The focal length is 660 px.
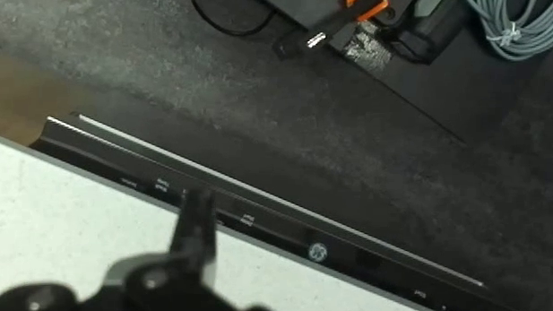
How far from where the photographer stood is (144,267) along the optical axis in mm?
117

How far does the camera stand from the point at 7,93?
0.910 m

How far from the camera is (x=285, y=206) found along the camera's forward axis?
2.520ft

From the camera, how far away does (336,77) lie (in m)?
1.520

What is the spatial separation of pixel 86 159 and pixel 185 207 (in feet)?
1.831

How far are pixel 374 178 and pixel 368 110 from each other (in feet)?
0.541

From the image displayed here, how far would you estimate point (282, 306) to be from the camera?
65.9 centimetres

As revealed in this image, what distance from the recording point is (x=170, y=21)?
57.25 inches

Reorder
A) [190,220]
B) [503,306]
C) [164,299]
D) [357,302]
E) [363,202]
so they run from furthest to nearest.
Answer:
1. [363,202]
2. [503,306]
3. [357,302]
4. [190,220]
5. [164,299]

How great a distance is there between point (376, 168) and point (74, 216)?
1.048 metres

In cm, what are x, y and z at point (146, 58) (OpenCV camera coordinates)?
(-29.3, -21.8, 146.4)

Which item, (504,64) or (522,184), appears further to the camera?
(522,184)

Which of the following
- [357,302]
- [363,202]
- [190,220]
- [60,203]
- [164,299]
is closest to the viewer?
[164,299]

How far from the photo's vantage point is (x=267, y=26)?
1.479 meters

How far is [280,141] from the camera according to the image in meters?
1.533

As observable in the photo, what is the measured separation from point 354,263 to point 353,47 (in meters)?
0.237

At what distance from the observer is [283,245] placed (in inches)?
28.01

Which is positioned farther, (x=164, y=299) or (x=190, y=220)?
(x=190, y=220)

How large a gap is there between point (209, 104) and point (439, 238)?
2.142 feet

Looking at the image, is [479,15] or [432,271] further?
[432,271]

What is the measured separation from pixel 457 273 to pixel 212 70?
0.824m

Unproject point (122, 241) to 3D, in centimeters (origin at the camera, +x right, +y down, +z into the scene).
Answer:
(-14.7, 8.2, 62.7)

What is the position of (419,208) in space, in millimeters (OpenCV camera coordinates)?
(344, 127, 1608)
